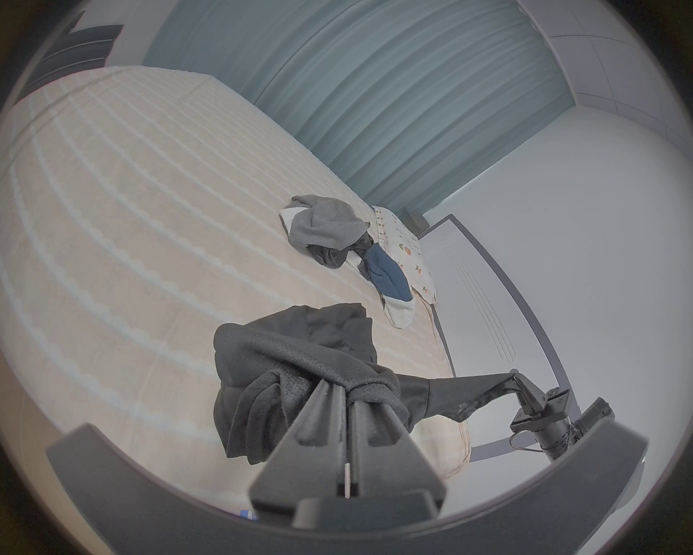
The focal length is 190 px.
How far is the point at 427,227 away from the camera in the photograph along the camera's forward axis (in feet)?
4.858

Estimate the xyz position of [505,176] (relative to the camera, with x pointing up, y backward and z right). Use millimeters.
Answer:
(793, -1079, 1264)

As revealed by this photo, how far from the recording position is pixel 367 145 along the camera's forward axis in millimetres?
1274

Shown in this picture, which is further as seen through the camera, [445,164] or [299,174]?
[445,164]

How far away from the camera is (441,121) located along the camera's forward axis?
1092 millimetres

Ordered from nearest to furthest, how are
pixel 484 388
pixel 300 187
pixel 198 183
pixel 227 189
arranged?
pixel 484 388
pixel 198 183
pixel 227 189
pixel 300 187

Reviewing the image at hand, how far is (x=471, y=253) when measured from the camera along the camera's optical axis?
999 millimetres

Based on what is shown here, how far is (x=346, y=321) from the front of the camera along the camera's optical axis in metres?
0.407

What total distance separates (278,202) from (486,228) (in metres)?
1.233

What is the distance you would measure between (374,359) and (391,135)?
5.041 feet

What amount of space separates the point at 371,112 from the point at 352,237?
1287 mm

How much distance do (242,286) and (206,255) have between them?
0.077 metres

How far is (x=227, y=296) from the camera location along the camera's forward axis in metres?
0.253

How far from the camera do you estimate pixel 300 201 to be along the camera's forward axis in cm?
52.4

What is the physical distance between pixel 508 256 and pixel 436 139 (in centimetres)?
106.8

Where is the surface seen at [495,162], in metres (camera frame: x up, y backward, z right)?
(1.034, -1.237, 1.352)

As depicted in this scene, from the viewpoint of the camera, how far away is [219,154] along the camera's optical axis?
15.27 inches

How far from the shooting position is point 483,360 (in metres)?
0.646

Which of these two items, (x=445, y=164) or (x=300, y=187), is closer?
(x=300, y=187)

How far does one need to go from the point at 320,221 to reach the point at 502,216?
1240mm

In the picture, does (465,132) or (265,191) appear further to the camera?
(465,132)

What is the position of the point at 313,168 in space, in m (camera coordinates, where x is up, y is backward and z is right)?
(0.568, -0.892, -0.165)

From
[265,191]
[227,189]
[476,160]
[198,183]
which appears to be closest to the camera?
[198,183]
